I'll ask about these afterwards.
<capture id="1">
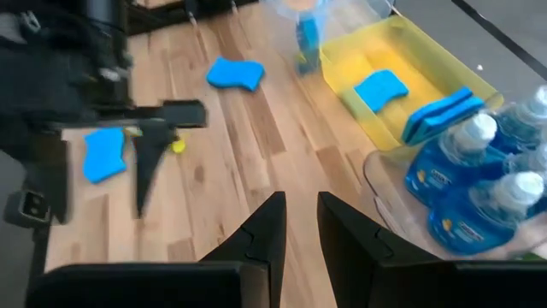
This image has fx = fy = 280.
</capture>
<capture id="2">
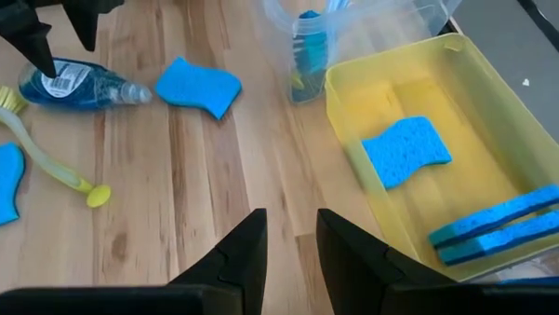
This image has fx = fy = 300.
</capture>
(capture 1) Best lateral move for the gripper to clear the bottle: left.
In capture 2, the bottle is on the left.
